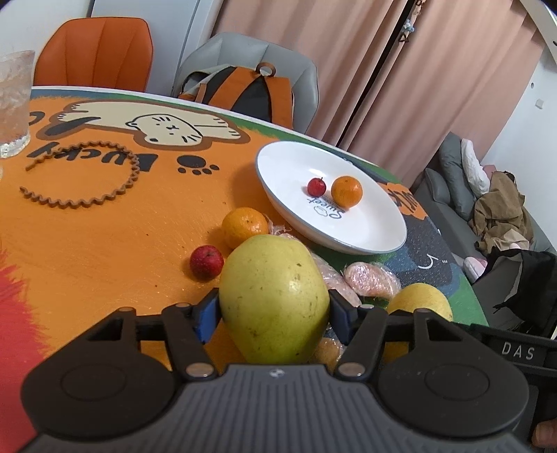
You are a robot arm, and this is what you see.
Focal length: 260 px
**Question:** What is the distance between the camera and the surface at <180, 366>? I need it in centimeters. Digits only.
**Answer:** 5.7

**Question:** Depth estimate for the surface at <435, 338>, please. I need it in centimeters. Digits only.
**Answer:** 7.4

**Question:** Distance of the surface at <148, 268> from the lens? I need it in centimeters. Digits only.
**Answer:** 18.1

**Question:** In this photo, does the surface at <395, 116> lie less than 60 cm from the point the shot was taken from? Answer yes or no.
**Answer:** no

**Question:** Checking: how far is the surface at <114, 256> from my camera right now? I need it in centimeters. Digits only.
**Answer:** 17.4

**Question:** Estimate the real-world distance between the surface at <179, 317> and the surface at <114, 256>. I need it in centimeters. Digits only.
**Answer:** 12.5

